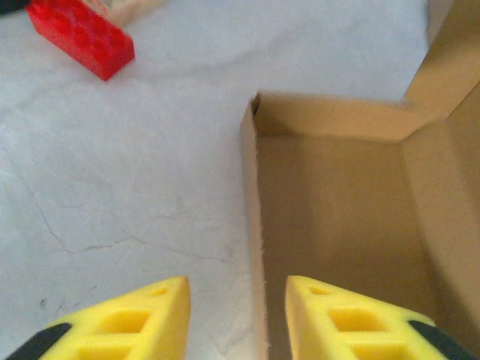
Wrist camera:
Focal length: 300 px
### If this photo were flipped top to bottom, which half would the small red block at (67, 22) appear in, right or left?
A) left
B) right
A)

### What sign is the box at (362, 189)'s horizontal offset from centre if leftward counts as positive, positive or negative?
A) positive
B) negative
B)

